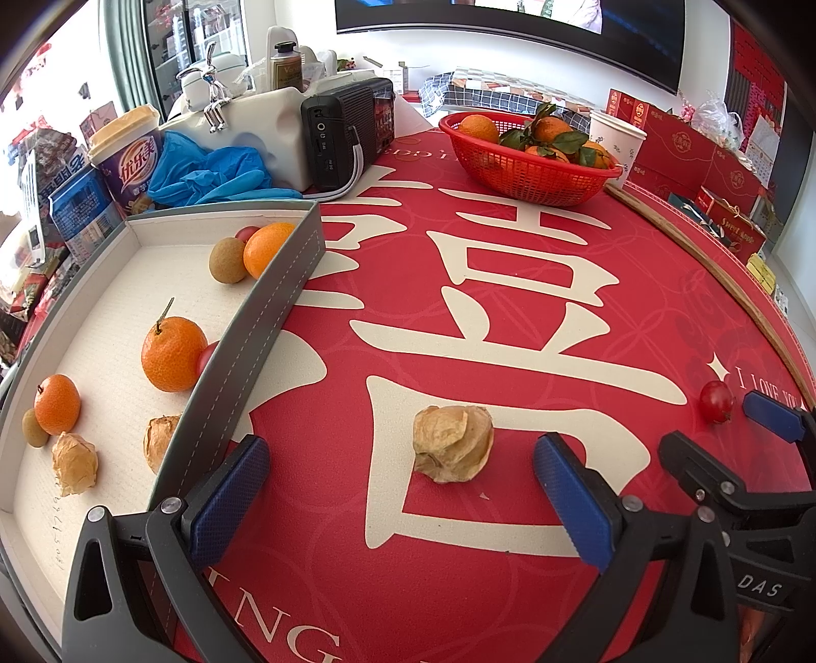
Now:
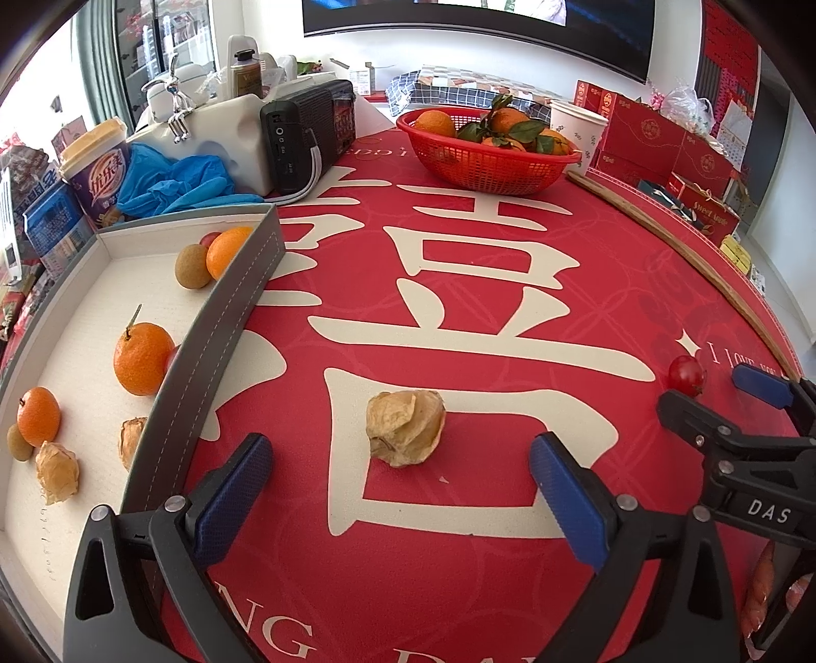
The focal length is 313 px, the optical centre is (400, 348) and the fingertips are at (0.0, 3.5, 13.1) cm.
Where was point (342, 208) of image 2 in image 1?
[383, 209]
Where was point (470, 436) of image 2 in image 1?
[512, 454]
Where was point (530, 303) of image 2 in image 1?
[572, 319]
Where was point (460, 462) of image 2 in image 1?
[502, 479]
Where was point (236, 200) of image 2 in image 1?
[274, 195]
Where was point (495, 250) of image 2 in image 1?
[538, 262]
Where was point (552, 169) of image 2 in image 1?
[594, 182]
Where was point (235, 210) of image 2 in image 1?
[274, 205]
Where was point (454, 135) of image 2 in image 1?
[498, 141]
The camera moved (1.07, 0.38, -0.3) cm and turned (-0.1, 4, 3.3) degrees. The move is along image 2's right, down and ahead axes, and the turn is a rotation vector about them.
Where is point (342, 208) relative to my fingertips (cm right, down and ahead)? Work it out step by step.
In image 1: (383, 209)
Lens distortion: too large to triangulate
Depth by eye ~ 22.1 cm
Right of the camera ~ -4.4 cm
Down from the camera ~ -10.8 cm
From the fingertips = (right, down, depth) - fingertips = (-4.4, -10.8, 22.1) - (0.0, 3.5, 13.1) = (-4.4, -14.3, 9.0) cm
Between the fingers? no
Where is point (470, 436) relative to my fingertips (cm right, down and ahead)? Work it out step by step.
In image 1: (512, 454)
Lens distortion: too large to triangulate
Depth by eye ~ 11.8 cm
Right of the camera ~ 2.8 cm
Down from the camera ~ 3.5 cm
From the fingertips = (right, down, depth) - fingertips = (2.8, 3.5, 11.8) - (0.0, 3.5, 13.1) = (2.8, 0.0, -1.3) cm
Between the fingers? maybe
